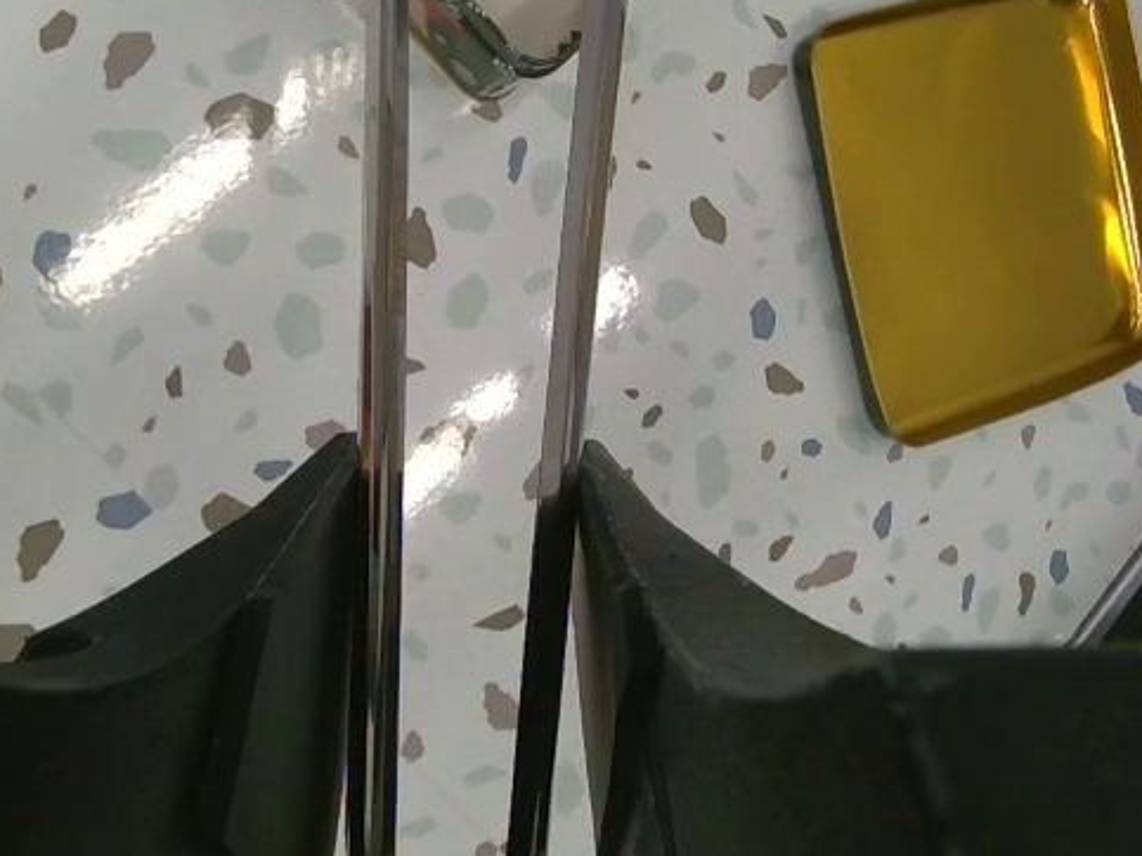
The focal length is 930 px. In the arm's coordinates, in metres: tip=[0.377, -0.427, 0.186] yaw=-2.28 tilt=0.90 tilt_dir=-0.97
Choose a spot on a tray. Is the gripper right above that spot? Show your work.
Tray: pixel (980, 121)
Where the gripper would land: (330, 383)
Error right in the image ≈ 0.277 m
Error up in the image ≈ 0.109 m
Image right, in the arm's axes = (cos(yaw), sin(yaw)) = (cos(-2.28), sin(-2.28)) = (-0.651, -0.759)
Image up, in the arm's axes = (-sin(yaw), cos(yaw)) = (0.759, -0.651)
Move = error right * image right + error up * image up = 0.277 * (-0.651, -0.759) + 0.109 * (0.759, -0.651) = (-0.098, -0.281) m
Target = tip + move = (0.377, -0.427) + (-0.098, -0.281) = (0.279, -0.708) m
Length of the move = sqrt((-0.098)^2 + (-0.281)^2) = 0.298 m
Lined up (within 0.02 m)? 0.298 >= 0.02, so no
